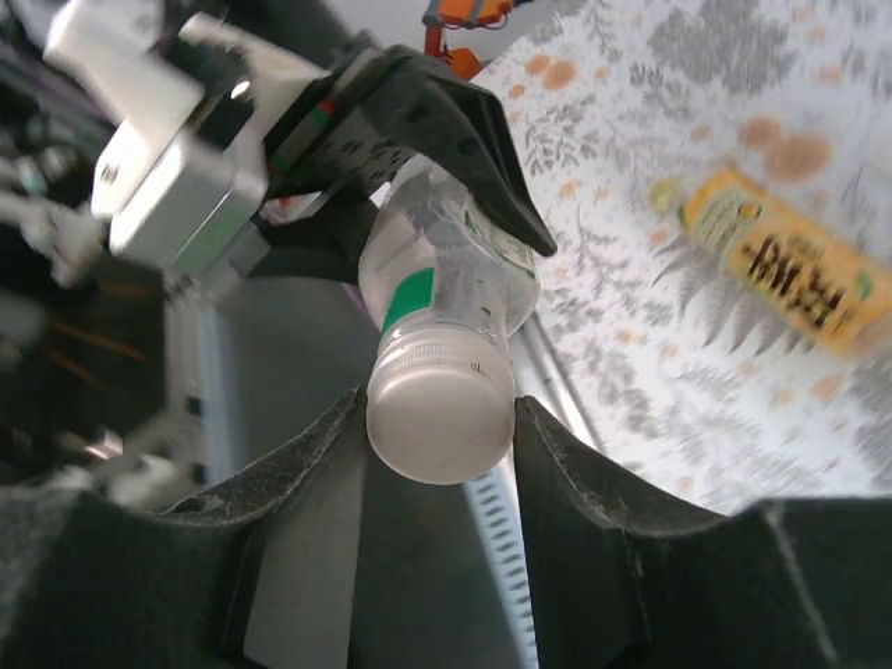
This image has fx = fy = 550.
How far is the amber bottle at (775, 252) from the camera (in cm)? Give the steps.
True span ≈ 5.7 cm
Endpoints: (754, 287), (800, 214)
Span in the image = sqrt((800 - 754)^2 + (287 - 214)^2) = 86 px
Depth = focal length * true span / span in the image = 550 * 5.7 / 86 = 36.5 cm
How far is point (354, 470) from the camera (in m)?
0.110
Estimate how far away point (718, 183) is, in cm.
41.4
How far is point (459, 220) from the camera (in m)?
0.201
